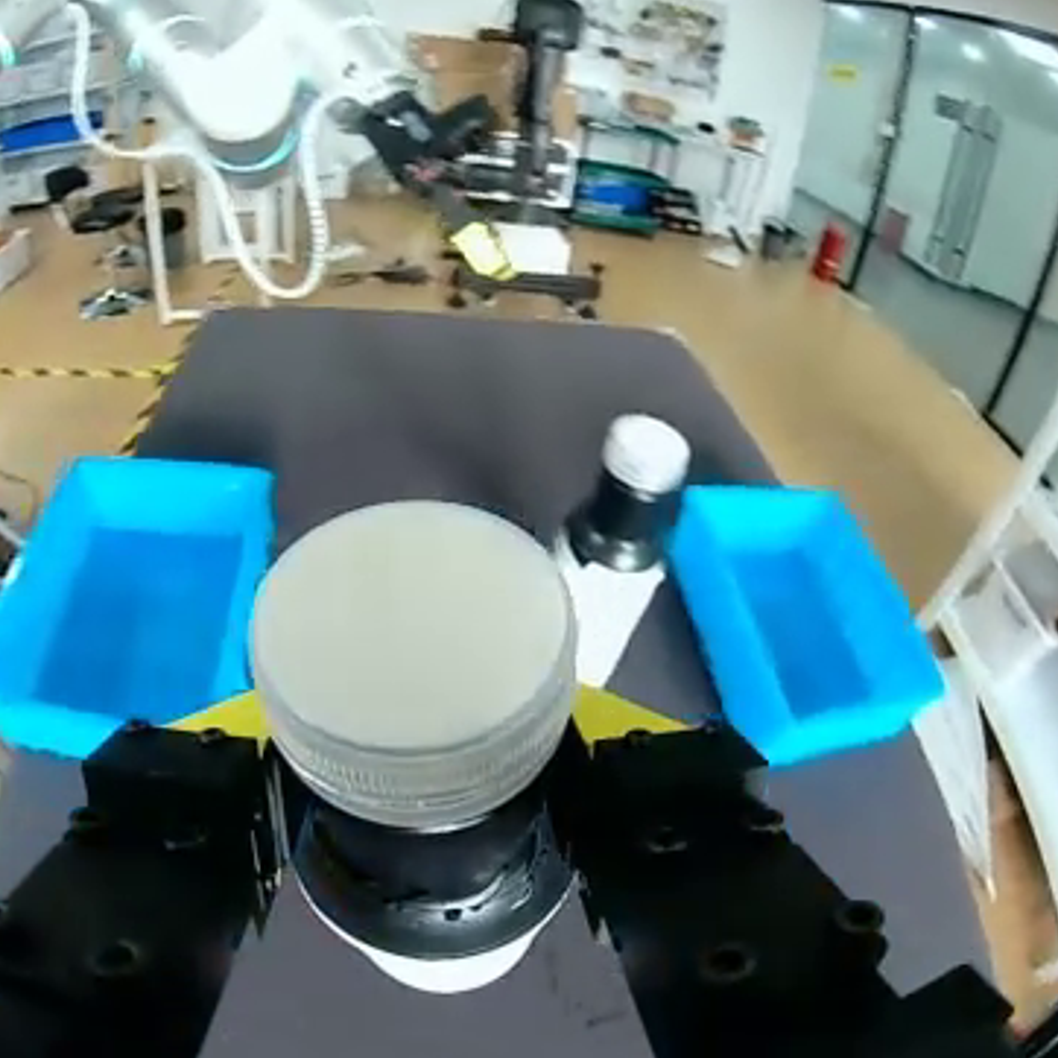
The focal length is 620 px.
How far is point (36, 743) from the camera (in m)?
0.297
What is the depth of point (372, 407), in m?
0.647
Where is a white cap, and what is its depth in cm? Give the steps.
Pixel: (647, 451)
Edges: (607, 434), (686, 473)
Apparent size = √((686 - 607)² + (473 - 434)²) = 88 px
Physical size ≈ 4.6 cm
Distance from the camera = focal length · physical size / apparent size = 620 · 4.6 / 88 = 32.4 cm
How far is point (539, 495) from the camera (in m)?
0.567
